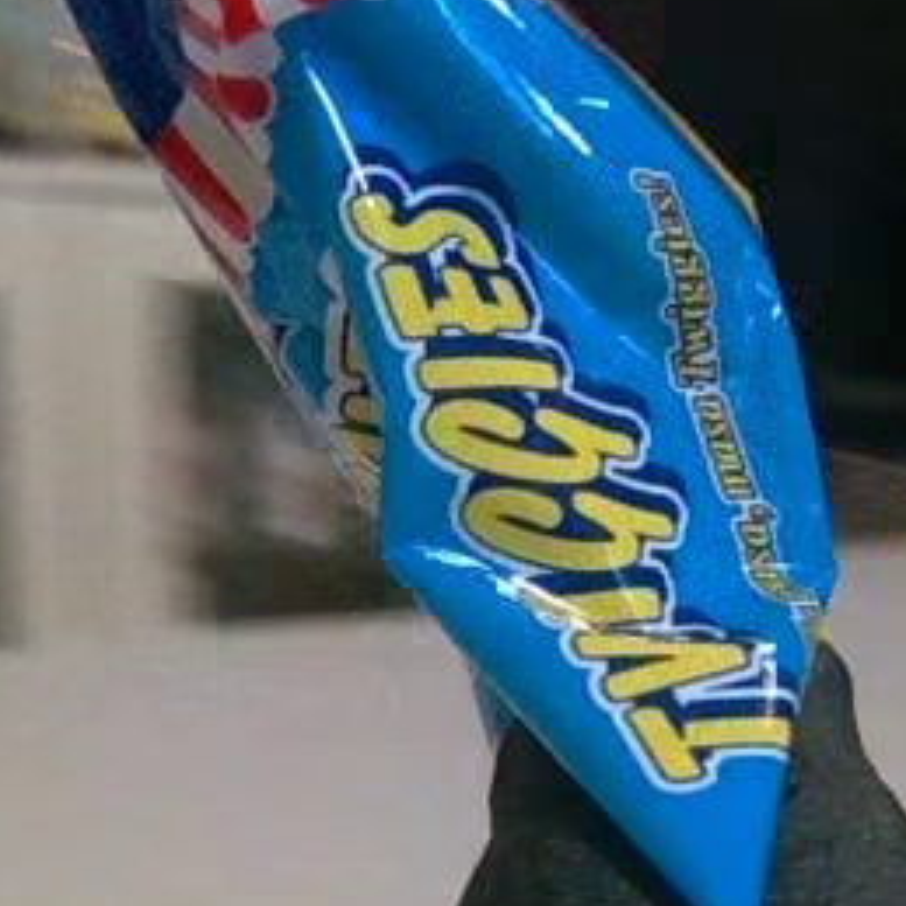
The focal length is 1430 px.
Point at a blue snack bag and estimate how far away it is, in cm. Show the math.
Location: (494, 267)
Edge pixels: (308, 414), (722, 173)
Span in pixels = √((722 − 308)² + (414 − 173)²) = 479 px
Actual span ≈ 3.3 cm
Distance = focal length × actual span ÷ span in pixels = 1430 × 3.3 ÷ 479 = 9.9 cm
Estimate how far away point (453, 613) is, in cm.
8.4
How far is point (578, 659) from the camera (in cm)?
8.1
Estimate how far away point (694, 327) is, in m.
0.093
